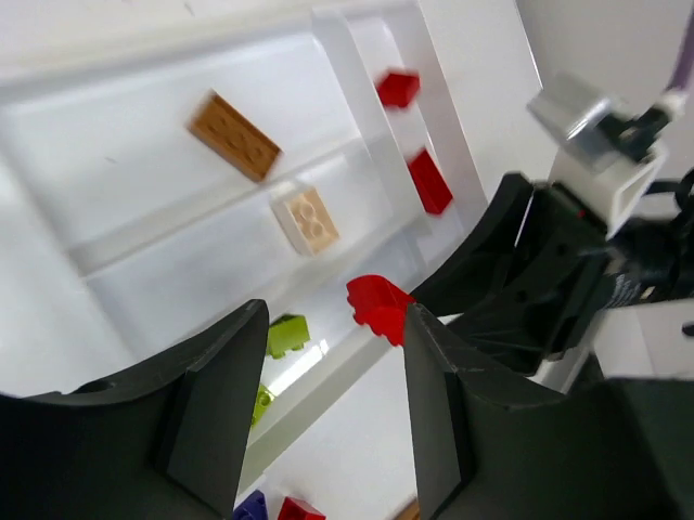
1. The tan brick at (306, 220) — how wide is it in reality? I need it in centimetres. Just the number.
4
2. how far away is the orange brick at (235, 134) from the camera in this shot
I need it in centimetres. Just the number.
31
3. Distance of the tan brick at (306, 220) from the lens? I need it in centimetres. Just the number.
32
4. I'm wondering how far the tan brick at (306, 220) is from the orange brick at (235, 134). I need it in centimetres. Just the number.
8
